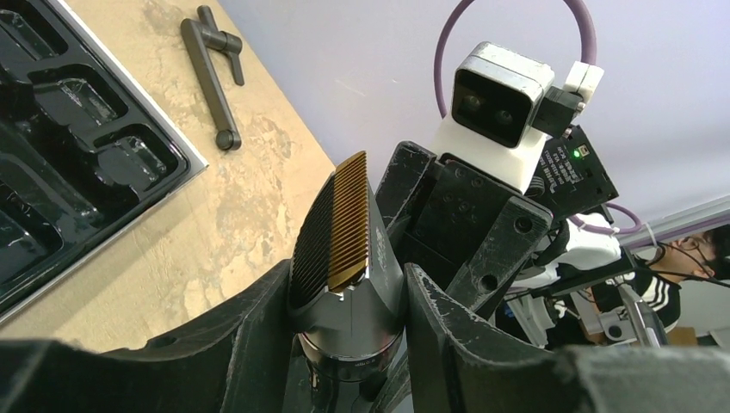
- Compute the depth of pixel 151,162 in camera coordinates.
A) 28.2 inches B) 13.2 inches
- B) 13.2 inches
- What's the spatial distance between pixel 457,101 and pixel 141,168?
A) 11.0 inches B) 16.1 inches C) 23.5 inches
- A) 11.0 inches
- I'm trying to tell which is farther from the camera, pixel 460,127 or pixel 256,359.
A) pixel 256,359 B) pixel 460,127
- B) pixel 460,127
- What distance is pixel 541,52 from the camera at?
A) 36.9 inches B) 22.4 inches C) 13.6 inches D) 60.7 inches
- B) 22.4 inches
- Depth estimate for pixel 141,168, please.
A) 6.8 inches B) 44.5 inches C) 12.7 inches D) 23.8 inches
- C) 12.7 inches
